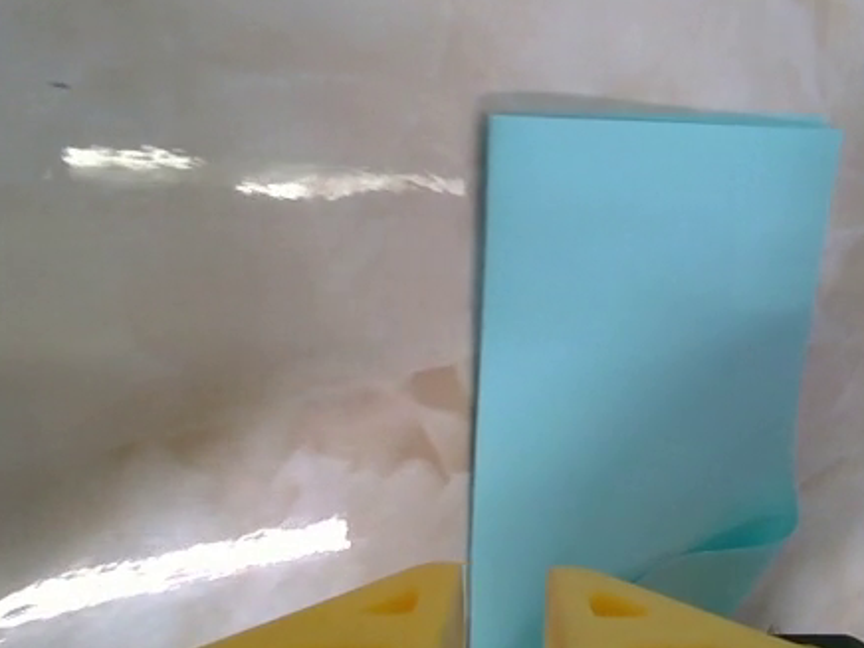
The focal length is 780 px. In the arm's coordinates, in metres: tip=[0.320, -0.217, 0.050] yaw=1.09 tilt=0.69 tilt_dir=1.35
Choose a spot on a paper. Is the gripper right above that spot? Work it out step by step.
Paper: pixel (652, 246)
Going straight down, the gripper lands at: (357, 481)
Gap right in the picture ≈ 0.063 m
Gap up in the picture ≈ 0.031 m
Picture right, in the arm's axes = (cos(yaw), sin(yaw)) = (cos(1.09), sin(1.09)) = (0.462, 0.887)
Picture up, in the arm's axes = (-sin(yaw), cos(yaw)) = (-0.887, 0.462)
Move = gap right * picture right + gap up * picture up = 0.063 * (0.462, 0.887) + 0.031 * (-0.887, 0.462) = (0.002, 0.070) m
New position = tip + move = (0.320, -0.217) + (0.002, 0.070) = (0.322, -0.147) m
Distance to move = sqrt(0.002^2 + 0.070^2) = 0.070 m
Lined up (within 0.02 m)? 0.070 >= 0.02, so no
